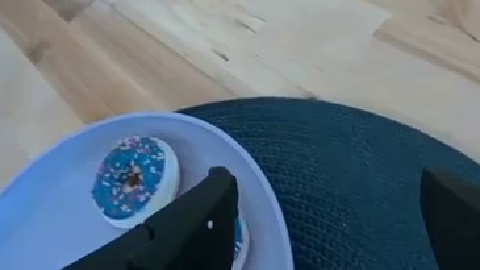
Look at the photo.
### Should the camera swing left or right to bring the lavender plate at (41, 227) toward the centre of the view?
Left

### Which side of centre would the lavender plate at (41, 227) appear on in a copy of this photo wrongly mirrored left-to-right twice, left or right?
Left

